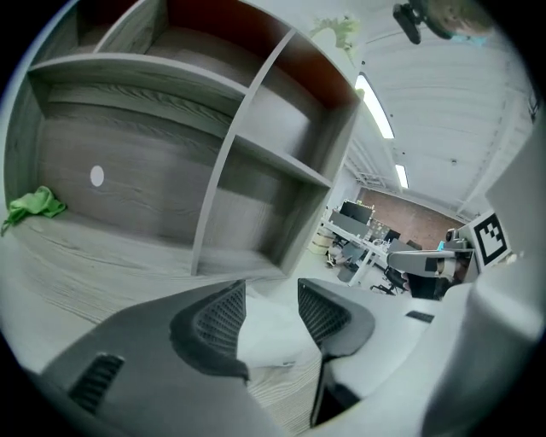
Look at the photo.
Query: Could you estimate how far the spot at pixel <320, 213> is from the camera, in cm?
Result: 31.4 centimeters
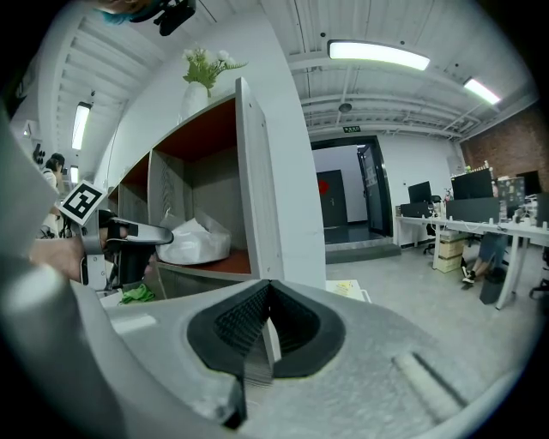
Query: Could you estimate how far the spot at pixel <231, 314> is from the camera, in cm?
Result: 6.1 centimeters
